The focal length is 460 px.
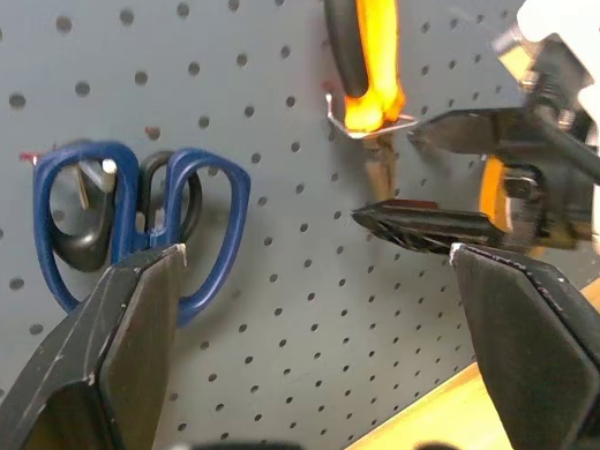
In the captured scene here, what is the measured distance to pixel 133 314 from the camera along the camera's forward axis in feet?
0.239

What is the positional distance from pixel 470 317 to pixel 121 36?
16.7 cm

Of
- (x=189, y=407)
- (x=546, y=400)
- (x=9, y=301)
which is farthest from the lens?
(x=189, y=407)

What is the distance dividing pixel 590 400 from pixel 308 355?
24.7 centimetres

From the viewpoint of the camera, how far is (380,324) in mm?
332

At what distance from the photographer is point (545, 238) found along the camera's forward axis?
0.637ft

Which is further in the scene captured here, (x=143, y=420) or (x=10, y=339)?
(x=10, y=339)

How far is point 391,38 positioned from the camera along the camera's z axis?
21.2 centimetres

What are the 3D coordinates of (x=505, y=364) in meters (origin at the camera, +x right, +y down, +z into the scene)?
(0.038, 0.026, 0.086)

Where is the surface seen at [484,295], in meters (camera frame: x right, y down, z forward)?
(0.039, 0.015, 0.097)

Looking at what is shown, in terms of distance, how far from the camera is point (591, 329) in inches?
2.77

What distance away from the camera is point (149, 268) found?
0.085 metres

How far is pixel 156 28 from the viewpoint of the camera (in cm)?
18.7

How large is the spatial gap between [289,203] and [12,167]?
0.133 meters

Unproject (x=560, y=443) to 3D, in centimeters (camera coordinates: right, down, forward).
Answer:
(4.0, 3.4, 7.1)

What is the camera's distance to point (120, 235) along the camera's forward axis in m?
0.170

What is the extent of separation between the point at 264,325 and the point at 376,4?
183mm

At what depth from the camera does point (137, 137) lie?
196 millimetres

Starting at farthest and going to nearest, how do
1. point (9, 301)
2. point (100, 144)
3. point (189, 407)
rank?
point (189, 407), point (9, 301), point (100, 144)

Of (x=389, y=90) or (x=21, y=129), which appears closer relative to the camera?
(x=21, y=129)

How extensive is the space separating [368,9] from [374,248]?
14.9 centimetres

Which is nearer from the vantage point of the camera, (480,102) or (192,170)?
(192,170)

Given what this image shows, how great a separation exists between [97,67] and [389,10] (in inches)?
5.18
